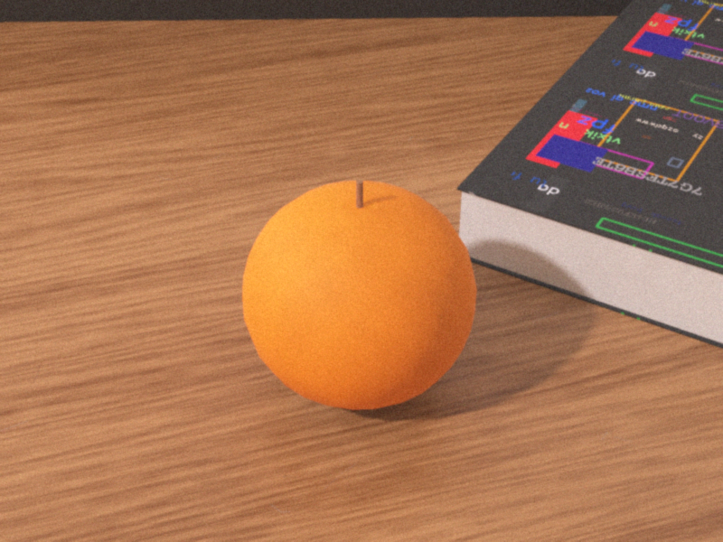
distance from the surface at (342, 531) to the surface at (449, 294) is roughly 8.6 cm
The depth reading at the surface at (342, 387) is 42.7 cm.
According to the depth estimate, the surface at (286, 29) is 69.9 cm from the camera.
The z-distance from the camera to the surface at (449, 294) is 42.6 cm.
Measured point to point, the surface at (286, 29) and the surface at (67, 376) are 29.0 cm apart.
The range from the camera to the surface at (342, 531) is 41.7 cm.
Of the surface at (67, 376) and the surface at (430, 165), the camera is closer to the surface at (67, 376).
